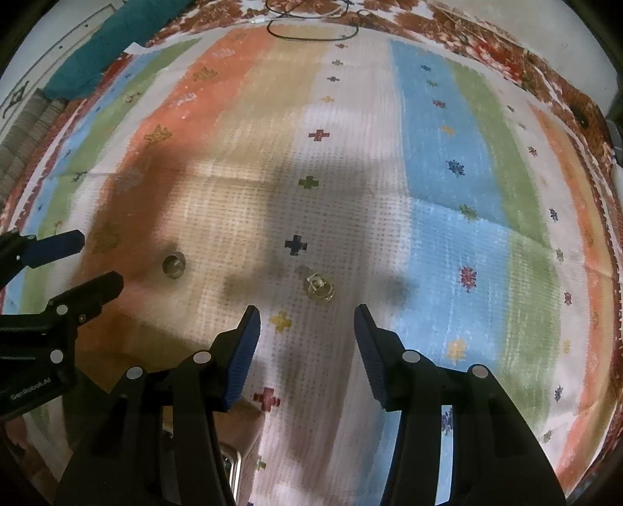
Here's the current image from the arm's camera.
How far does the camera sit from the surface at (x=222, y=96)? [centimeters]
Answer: Around 22.9 cm.
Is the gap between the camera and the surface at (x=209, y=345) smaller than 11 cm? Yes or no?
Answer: No.
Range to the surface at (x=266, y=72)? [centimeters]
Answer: 24.4 cm or so.
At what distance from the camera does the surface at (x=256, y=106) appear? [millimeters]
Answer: About 221 mm.
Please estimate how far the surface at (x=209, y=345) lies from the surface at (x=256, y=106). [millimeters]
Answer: My estimate is 238 mm.
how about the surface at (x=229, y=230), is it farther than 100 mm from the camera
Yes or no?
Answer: Yes.
